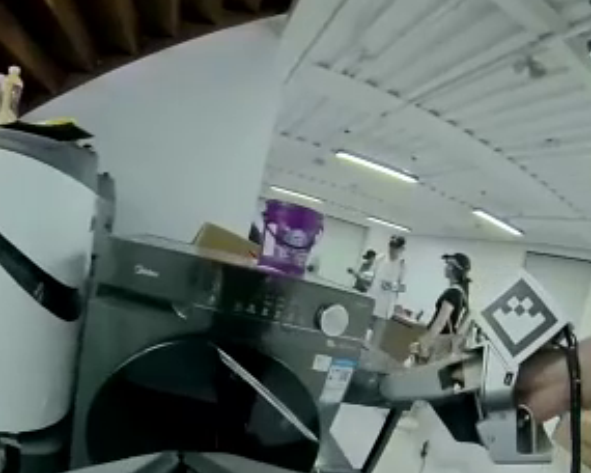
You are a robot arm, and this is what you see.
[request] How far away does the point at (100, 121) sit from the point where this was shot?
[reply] 166.4 centimetres.
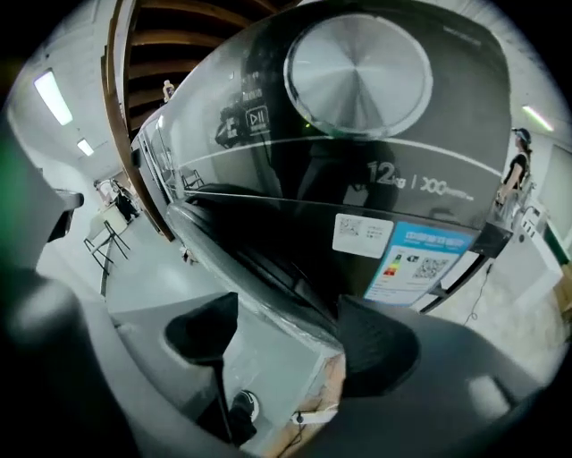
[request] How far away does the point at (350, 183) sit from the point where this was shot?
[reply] 7.8 centimetres.
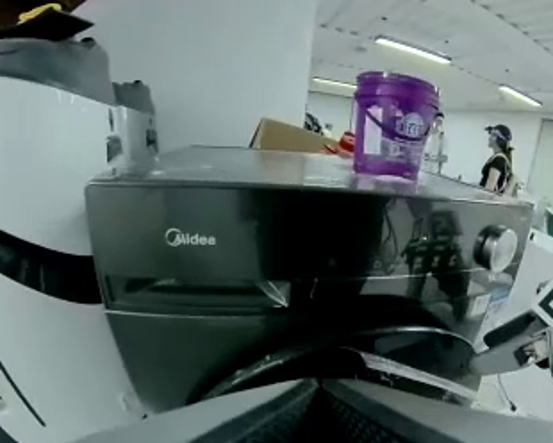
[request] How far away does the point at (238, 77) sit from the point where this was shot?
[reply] 148.0 centimetres.
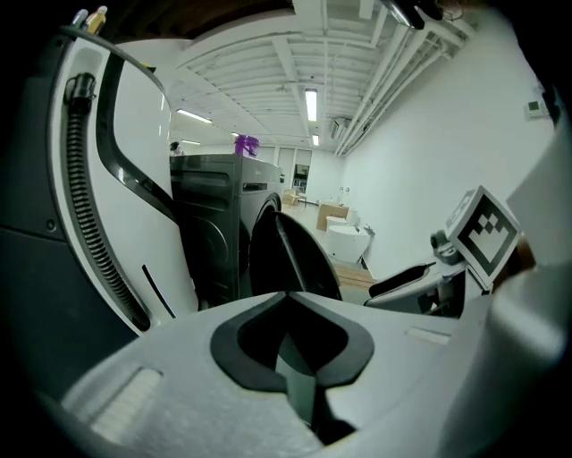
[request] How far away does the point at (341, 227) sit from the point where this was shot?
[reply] 214.7 centimetres.
